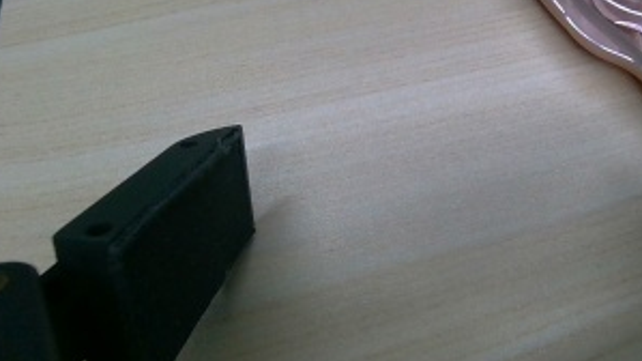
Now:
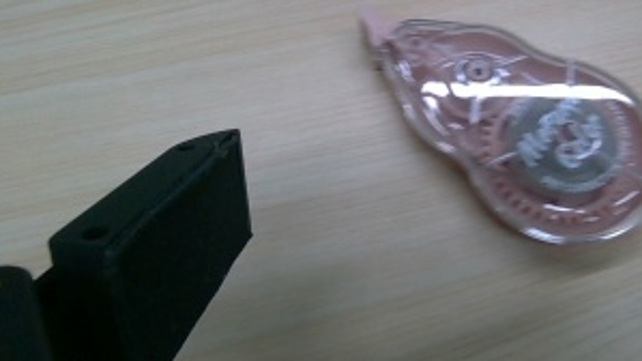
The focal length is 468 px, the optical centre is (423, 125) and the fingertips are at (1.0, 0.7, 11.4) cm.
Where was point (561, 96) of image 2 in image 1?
out of view
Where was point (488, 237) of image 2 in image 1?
out of view
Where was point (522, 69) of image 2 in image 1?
out of view
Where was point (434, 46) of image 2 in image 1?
out of view
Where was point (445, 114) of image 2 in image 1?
[614, 17]
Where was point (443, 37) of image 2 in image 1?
out of view
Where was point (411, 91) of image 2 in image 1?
out of view
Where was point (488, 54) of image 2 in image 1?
out of view
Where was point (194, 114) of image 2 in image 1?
[328, 35]
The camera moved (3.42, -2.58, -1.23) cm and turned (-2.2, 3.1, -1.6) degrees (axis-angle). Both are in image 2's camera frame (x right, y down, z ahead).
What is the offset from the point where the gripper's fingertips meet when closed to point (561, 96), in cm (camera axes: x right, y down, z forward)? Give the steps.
In image 1: out of view, so can't triangulate
Depth ≈ 12.2 cm
Right of the camera = (x − centre x) × depth ÷ focal length = (561 − 423) × 12.2 ÷ 468 = 3.6 cm
Down from the camera = (y − centre y) × depth ÷ focal length = (96 − 125) × 12.2 ÷ 468 = -0.8 cm
From the fingertips = (right, down, depth) − fingertips = (3.6, -0.8, 12.2) − (1.0, 0.7, 11.4) = (2.6, -1.5, 0.8) cm
Would closing now pinch that exact spot? maybe
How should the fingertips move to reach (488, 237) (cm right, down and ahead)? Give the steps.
In image 1: out of view, so can't triangulate
Depth ≈ 12.0 cm
Right of the camera = (x − centre x) × depth ÷ focal length = (488 − 423) × 12.0 ÷ 468 = 1.7 cm
Down from the camera = (y − centre y) × depth ÷ focal length = (237 − 125) × 12.0 ÷ 468 = 2.9 cm
From the fingertips = (right, down, depth) − fingertips = (1.7, 2.9, 12.0) − (1.0, 0.7, 11.4) = (0.7, 2.2, 0.6) cm
Would closing now pinch that exact spot? no
